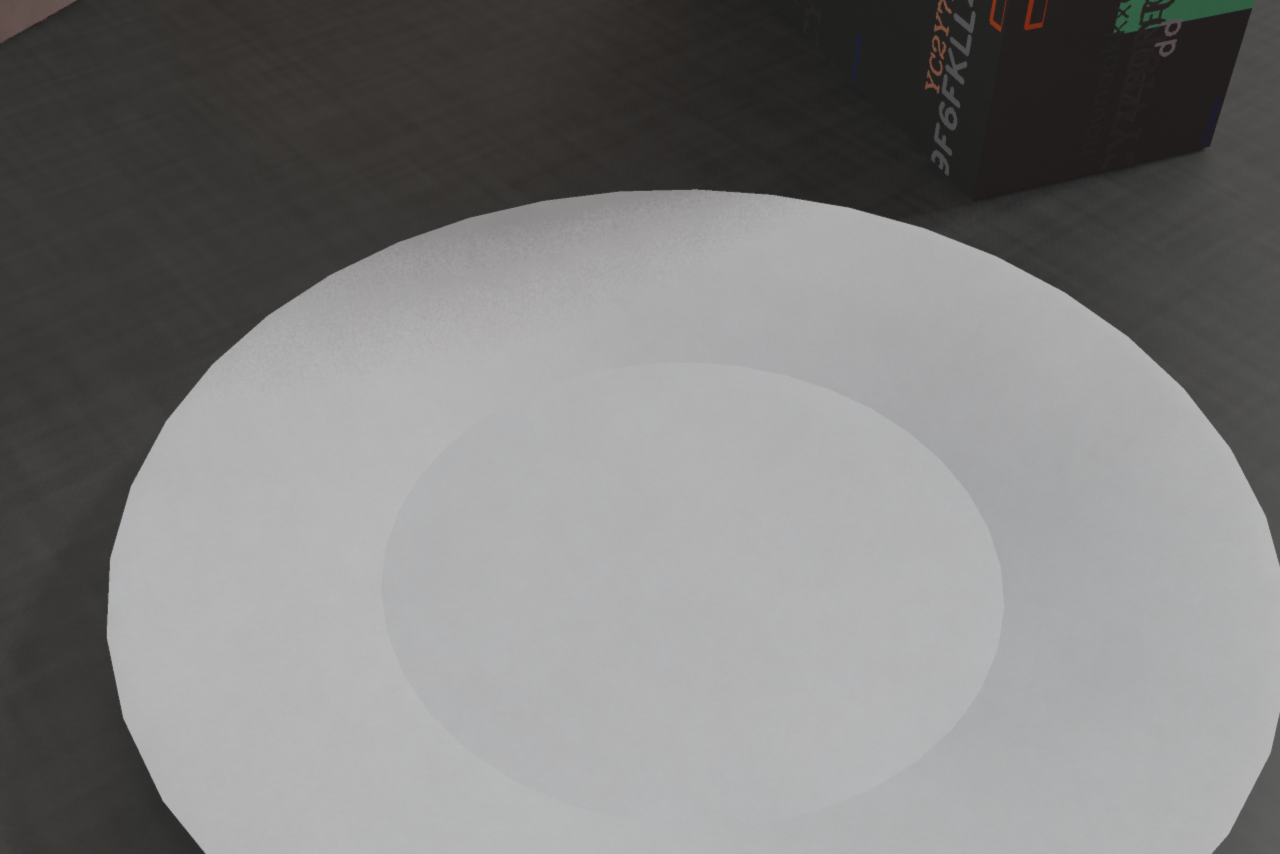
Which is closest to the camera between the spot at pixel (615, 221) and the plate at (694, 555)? plate at (694, 555)
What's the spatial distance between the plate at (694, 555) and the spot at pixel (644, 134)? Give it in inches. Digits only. 5.1
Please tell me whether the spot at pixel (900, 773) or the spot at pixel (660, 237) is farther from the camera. spot at pixel (660, 237)
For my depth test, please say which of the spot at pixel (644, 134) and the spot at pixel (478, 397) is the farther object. spot at pixel (644, 134)
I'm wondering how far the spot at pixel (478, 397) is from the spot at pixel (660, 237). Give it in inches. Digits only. 1.9
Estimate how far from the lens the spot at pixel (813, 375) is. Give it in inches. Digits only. 9.9
